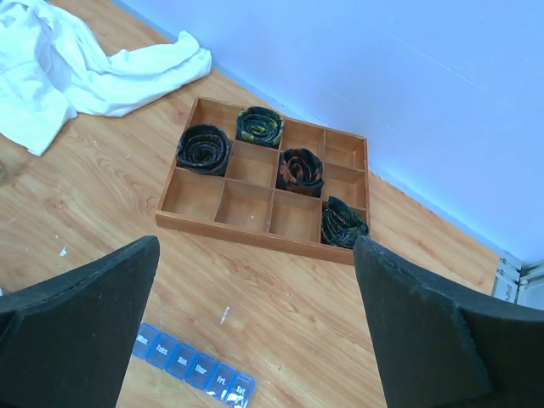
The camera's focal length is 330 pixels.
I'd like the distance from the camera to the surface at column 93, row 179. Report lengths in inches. 21.4in
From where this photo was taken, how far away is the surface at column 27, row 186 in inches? 20.2in
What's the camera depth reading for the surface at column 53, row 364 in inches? 3.1in
